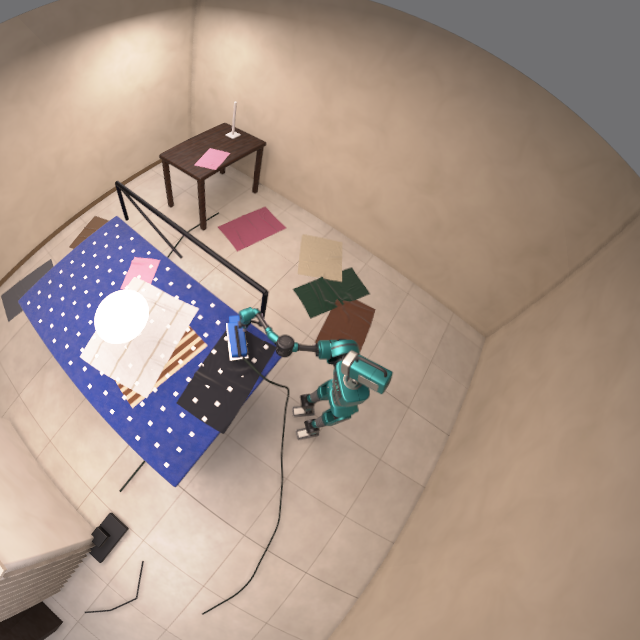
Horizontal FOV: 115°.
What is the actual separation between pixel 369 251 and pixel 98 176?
3.527 meters

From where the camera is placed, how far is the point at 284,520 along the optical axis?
2.221 m

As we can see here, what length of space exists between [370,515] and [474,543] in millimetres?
1072

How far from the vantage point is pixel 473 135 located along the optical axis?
211.9 centimetres

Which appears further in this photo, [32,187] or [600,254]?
[32,187]

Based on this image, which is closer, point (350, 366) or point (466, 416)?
point (350, 366)

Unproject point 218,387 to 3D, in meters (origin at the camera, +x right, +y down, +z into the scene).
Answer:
(-0.600, 0.399, 1.793)

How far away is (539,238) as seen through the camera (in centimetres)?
237.0

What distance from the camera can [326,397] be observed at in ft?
6.699

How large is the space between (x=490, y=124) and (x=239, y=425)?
10.605 feet

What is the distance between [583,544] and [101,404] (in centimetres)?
264.2

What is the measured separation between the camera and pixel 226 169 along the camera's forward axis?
3.935m

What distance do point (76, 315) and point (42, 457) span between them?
4.811 feet

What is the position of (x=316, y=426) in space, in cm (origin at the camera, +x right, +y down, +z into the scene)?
(-2.4, 73.6, 212.1)

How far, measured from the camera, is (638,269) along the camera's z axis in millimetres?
1409

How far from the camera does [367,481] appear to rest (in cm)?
252.3

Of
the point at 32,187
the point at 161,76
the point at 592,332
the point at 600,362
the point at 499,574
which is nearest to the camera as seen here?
the point at 499,574

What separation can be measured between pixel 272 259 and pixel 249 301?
1.930 ft

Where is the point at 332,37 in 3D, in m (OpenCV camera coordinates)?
(0.111, -2.510, 2.049)

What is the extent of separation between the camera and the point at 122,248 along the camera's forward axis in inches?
81.33

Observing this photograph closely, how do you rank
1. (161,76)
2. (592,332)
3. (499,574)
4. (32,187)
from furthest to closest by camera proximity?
(161,76), (32,187), (592,332), (499,574)

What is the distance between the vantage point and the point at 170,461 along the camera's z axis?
1529mm

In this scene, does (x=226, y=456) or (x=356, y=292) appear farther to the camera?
(x=356, y=292)
